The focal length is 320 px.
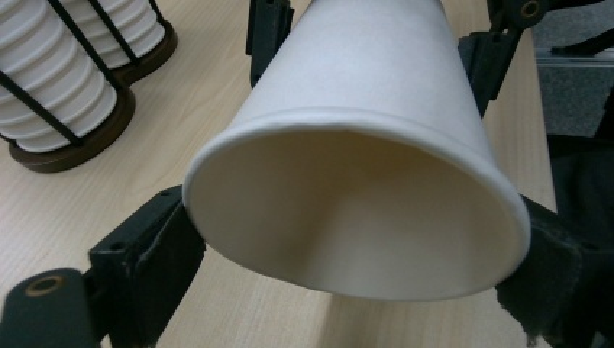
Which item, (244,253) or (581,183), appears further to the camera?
(581,183)

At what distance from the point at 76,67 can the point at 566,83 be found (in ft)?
3.40

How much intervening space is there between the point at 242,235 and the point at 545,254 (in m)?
0.07

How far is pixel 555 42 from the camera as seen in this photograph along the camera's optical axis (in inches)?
32.99

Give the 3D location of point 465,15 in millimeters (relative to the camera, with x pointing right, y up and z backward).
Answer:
(137, 138, -270)

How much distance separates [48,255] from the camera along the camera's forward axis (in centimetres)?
20.4

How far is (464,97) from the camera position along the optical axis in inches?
2.56

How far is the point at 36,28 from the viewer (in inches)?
7.98

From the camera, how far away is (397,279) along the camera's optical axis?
9.2cm

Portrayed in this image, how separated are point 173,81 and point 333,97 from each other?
0.28m

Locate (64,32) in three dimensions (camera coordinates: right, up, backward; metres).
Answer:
(-0.173, 0.101, -0.223)

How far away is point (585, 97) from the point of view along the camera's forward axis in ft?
2.54

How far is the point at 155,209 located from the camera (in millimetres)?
77

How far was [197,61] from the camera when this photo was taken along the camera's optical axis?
0.30m

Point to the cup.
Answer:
(362, 218)

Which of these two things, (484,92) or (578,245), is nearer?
(578,245)

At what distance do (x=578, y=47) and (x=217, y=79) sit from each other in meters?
0.94

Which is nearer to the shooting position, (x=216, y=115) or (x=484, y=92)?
(x=484, y=92)
